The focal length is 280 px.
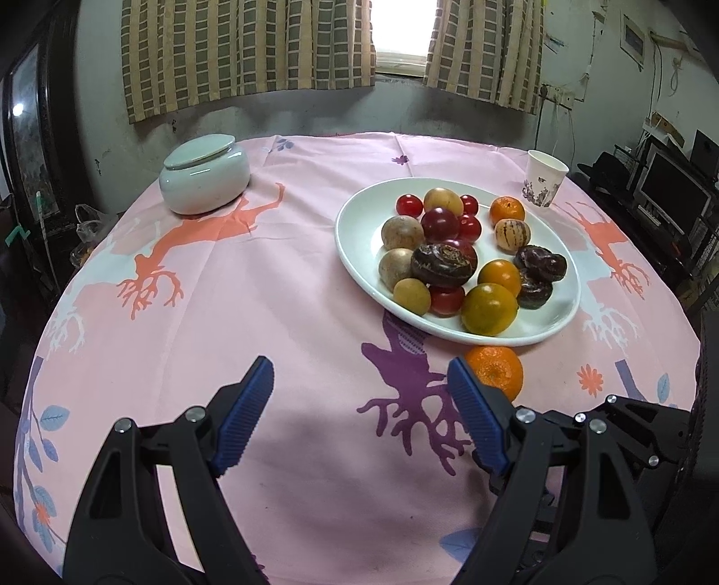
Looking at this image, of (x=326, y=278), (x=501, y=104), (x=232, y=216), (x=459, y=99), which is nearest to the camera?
(x=326, y=278)

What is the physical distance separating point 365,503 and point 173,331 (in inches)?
7.78

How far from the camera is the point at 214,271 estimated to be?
247mm

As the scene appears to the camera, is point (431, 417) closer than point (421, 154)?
Yes

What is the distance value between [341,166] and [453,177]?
0.591 feet

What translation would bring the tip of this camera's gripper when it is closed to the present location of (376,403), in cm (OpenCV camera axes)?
(1.2, 4.3, 4.1)

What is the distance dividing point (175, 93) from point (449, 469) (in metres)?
1.11

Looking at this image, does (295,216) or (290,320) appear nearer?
(290,320)

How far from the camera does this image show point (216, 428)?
68mm

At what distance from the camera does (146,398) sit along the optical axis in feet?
0.49

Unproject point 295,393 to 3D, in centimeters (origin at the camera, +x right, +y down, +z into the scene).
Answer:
(-4.3, 7.3, 17.3)

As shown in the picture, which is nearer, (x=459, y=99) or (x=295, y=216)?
(x=295, y=216)

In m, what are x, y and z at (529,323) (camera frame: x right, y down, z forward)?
(0.148, 0.033, 0.205)

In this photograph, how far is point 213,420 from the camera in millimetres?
71

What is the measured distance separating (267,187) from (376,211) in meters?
0.17

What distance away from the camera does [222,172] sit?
30.4 cm

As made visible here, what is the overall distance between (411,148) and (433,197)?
26.1 centimetres

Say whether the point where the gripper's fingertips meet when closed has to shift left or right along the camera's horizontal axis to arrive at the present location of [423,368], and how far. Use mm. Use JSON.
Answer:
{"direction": "right", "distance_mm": 46}

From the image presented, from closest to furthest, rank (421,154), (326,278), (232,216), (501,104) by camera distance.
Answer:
(326,278) < (232,216) < (421,154) < (501,104)

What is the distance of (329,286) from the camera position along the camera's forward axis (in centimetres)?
24.1

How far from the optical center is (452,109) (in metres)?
0.85

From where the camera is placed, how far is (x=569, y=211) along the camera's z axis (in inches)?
14.53

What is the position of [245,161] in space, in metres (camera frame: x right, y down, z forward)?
(-0.162, -0.176, 0.343)

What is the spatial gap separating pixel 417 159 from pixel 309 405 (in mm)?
425

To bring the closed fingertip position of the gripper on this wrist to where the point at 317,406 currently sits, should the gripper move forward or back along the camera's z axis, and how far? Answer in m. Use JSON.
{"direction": "forward", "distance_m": 0.037}

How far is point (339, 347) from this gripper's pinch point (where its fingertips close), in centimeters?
7.0

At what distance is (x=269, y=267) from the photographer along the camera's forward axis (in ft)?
0.83
